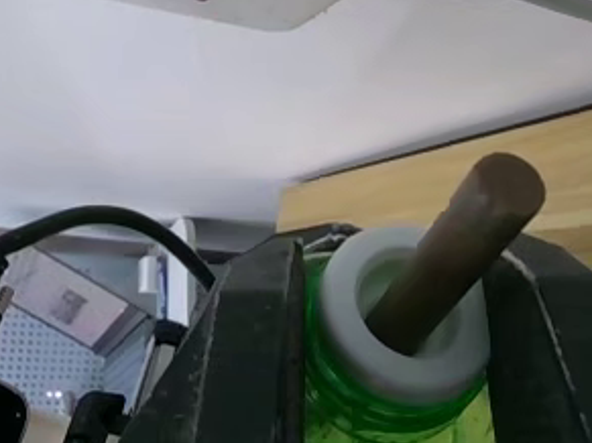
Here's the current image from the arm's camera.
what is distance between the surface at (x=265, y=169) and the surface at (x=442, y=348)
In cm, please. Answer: 62.6
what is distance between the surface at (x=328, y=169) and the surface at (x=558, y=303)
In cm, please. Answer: 59.4
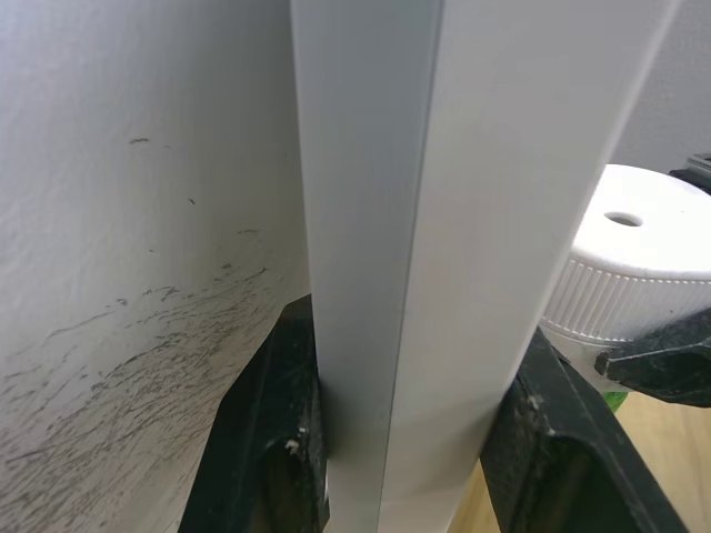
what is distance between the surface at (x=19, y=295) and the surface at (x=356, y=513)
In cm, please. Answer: 7.1
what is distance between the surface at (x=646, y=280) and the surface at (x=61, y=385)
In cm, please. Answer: 12.1
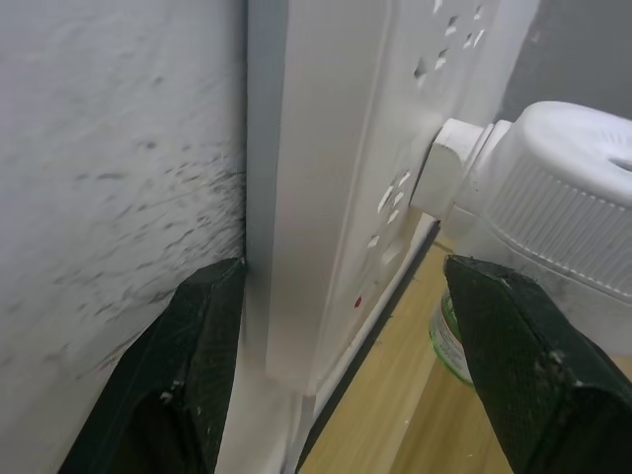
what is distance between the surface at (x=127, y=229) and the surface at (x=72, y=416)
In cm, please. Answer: 3.9
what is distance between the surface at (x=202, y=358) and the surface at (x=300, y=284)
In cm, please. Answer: 3.8
